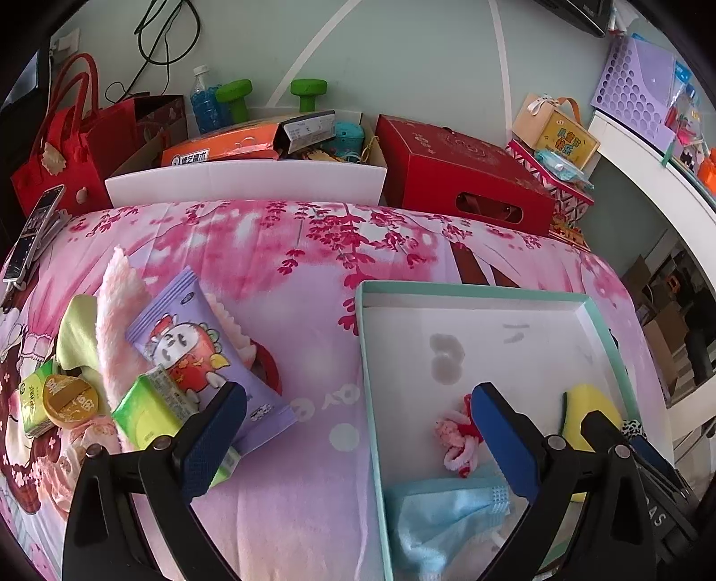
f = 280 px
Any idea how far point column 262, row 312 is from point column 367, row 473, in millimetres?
About 140 millimetres
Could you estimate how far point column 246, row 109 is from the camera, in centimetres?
About 41.4 centimetres
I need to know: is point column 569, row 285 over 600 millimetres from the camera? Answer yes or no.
No
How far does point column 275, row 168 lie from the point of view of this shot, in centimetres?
About 28.6 centimetres
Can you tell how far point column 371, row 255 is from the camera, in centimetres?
About 26.0 centimetres
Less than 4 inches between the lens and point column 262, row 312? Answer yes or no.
No
